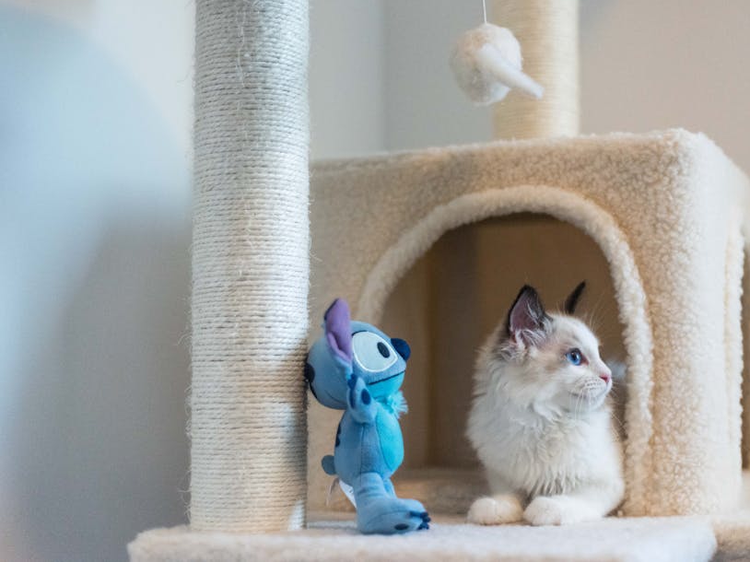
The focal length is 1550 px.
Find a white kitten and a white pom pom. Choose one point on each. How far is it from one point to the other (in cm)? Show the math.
White kitten: at (544, 419), depth ≈ 139.4 cm
White pom pom: at (490, 65), depth ≈ 131.6 cm
Offset across the image ≈ 31.3 cm
Depth offset = 139.4 − 131.6 = 7.8 cm
Distance = √(offset across the image² + depth offset²) = √(31.3² + 7.8²) = 32.3 cm
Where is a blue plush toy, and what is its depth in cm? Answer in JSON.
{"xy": [366, 417], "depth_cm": 122.0}
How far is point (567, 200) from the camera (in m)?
1.423
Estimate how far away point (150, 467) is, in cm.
145.5
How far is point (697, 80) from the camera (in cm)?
181.5
